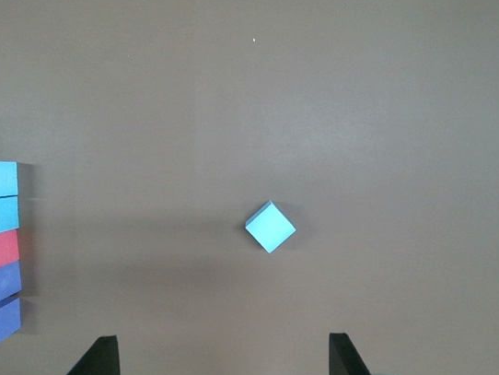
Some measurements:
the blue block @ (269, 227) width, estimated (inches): 2.4
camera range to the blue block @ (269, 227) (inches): 23.3
